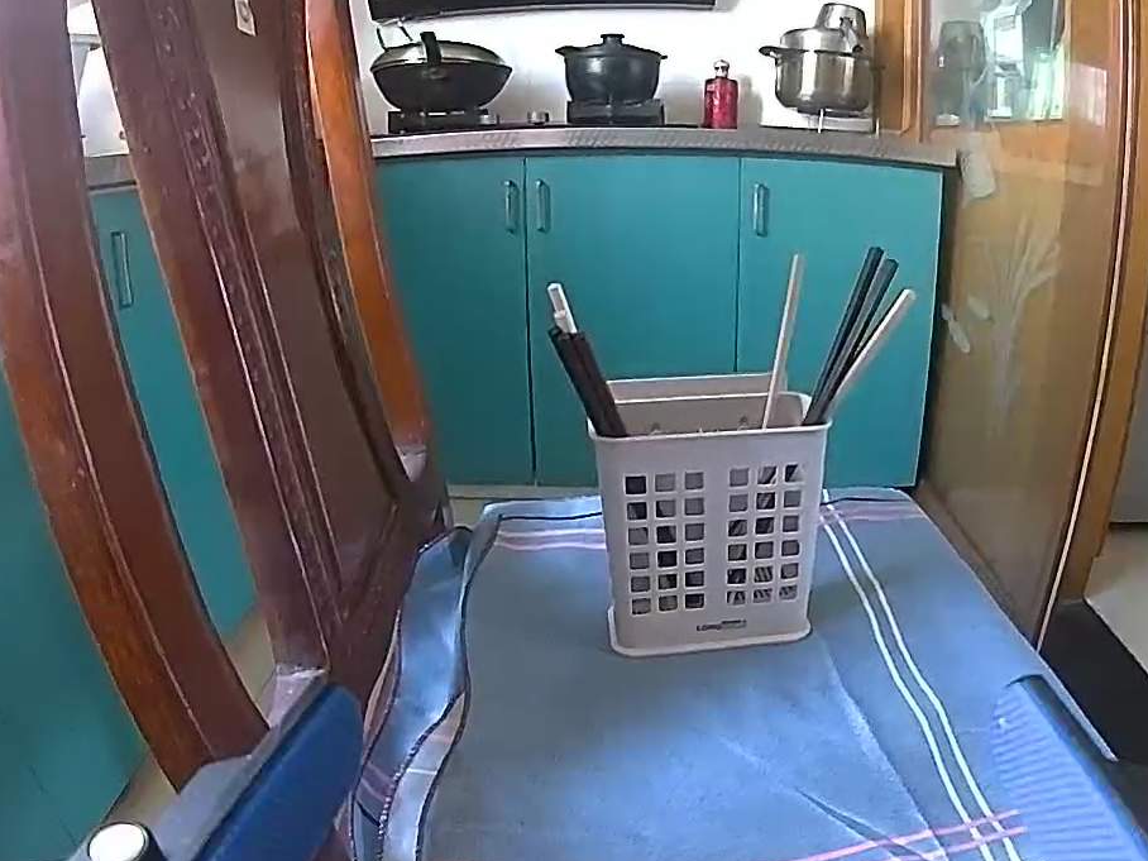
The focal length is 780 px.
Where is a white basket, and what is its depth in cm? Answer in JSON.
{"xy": [709, 500], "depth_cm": 47.0}
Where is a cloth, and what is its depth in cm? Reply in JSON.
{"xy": [604, 854], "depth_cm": 34.3}
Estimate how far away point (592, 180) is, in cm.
143.7
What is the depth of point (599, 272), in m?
1.509
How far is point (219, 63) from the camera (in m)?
0.284
